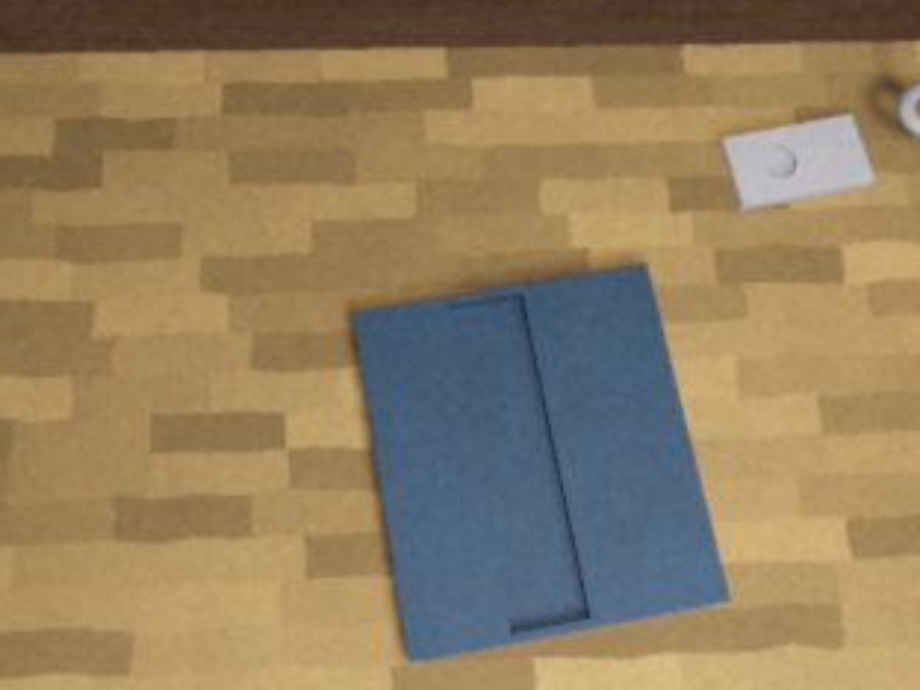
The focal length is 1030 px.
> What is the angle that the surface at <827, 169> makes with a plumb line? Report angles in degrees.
89°
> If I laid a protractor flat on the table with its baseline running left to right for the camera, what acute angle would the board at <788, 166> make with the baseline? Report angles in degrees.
12°
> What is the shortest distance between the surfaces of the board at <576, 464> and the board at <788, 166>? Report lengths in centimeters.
7.7cm
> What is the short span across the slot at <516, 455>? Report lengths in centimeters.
4.6cm
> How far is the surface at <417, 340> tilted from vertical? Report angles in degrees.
90°
